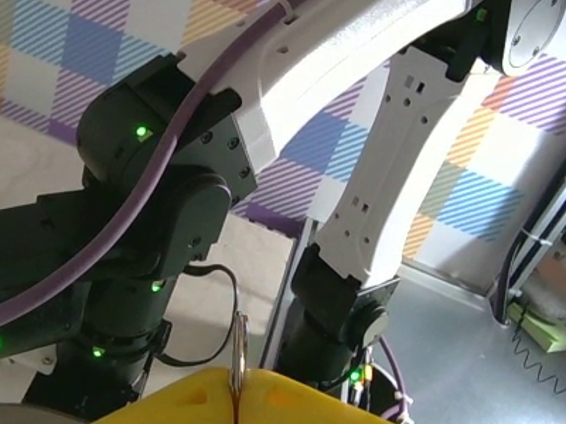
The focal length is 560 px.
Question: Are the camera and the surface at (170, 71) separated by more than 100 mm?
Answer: yes

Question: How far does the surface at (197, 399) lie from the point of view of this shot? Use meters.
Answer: about 0.080 m

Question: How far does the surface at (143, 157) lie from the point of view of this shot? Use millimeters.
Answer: about 248 mm

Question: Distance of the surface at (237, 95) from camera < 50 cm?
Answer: yes

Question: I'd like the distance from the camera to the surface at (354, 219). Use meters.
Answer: about 0.466 m

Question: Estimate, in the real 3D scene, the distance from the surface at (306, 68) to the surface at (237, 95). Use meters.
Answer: about 0.041 m

